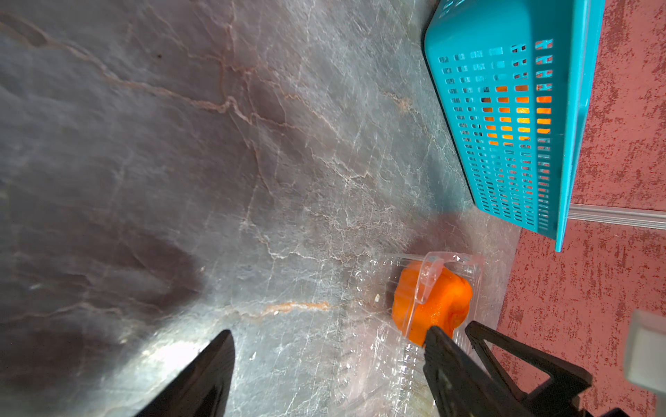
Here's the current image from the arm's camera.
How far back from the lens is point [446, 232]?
Maybe 12.2 in.
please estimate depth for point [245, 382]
About 5.1 in.
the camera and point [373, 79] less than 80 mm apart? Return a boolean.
False
